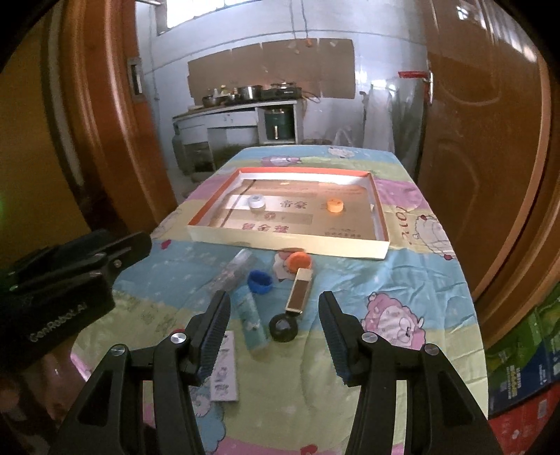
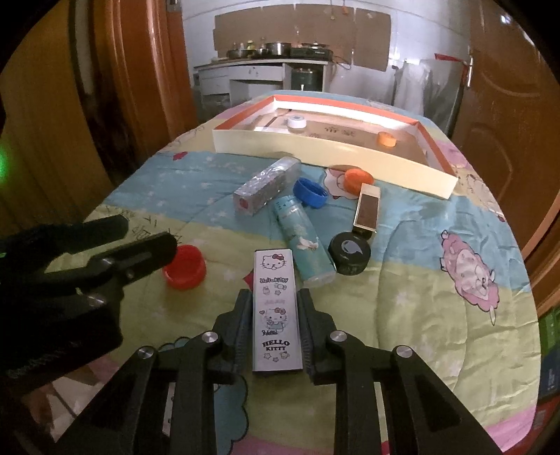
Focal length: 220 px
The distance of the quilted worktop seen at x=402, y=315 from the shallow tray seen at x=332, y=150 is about 172 millimetres.
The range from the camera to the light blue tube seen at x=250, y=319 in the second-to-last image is 216 millimetres.
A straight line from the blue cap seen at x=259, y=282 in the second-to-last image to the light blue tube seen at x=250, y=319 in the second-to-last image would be 55 millimetres long.
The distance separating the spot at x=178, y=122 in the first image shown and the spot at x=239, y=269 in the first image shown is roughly 2110 millimetres.
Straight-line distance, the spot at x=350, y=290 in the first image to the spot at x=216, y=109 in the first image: 1875 millimetres.
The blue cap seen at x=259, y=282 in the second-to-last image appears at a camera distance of 260 millimetres.
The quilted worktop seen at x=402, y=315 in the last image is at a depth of 114 millimetres.
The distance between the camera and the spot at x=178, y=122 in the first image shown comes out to 1746 millimetres.
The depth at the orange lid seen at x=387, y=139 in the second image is 258 millimetres.
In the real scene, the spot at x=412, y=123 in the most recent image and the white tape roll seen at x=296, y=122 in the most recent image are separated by 236 millimetres, point to point.
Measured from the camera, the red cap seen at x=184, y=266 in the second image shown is 134 millimetres away.
